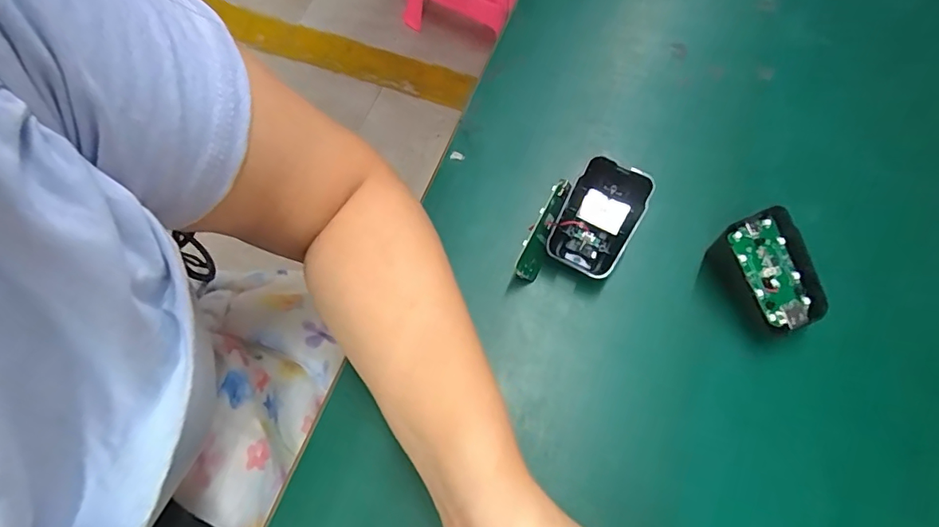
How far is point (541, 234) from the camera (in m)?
0.307
